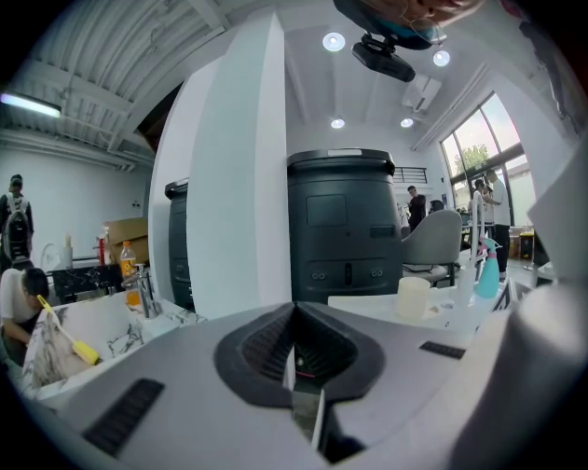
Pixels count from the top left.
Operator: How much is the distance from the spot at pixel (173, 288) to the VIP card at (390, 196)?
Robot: No VIP card in view, so I can't say.
Operator: how far between the spot at pixel (366, 239) and the spot at pixel (305, 142)
Robot: roughly 601.6 centimeters
